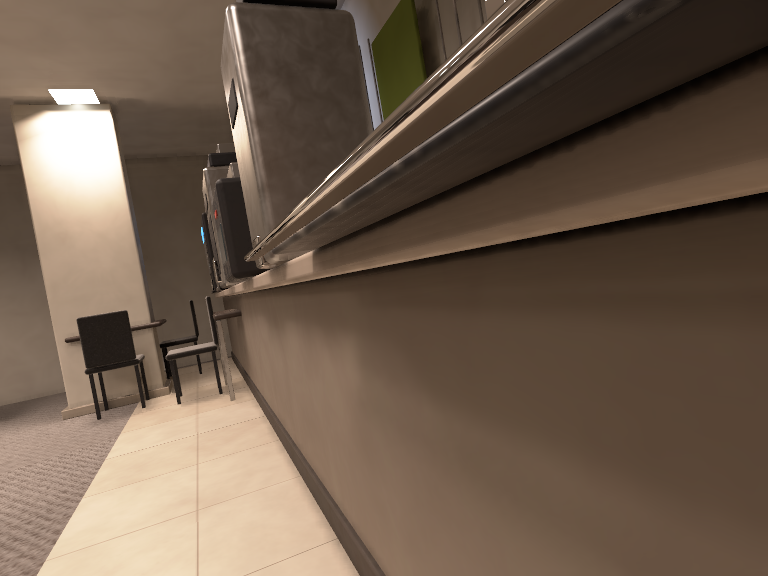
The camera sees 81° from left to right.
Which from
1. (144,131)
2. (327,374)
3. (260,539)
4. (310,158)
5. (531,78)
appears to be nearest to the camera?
(531,78)

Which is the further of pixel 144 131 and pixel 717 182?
pixel 144 131

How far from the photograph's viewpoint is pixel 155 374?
15.004 ft

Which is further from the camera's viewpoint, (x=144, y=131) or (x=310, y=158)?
(x=144, y=131)

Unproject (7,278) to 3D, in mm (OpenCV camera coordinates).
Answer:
(-4857, -123, 5779)

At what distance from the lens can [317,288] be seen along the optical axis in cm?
129.6

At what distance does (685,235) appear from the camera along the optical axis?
315mm

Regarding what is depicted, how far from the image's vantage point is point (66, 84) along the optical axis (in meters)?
4.097

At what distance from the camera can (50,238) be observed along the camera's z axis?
426.6 cm

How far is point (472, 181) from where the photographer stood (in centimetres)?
38.9

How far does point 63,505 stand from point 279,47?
2.414 meters

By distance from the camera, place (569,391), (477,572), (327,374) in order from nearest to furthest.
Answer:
(569,391) → (477,572) → (327,374)

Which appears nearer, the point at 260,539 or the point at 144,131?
the point at 260,539

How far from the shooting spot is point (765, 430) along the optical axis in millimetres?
290

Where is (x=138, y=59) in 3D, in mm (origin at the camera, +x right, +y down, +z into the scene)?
(-2130, -1983, 3887)

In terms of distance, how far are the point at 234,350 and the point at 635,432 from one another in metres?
5.876

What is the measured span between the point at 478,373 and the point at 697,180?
408mm

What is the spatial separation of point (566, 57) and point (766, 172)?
0.103 meters

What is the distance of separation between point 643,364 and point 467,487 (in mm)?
397

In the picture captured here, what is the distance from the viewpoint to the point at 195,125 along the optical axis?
554.8 cm

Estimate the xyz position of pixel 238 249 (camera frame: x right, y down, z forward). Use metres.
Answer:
(-0.625, -0.165, 1.924)

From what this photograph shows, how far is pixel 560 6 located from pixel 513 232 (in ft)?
0.776

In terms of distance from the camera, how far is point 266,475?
2169 millimetres
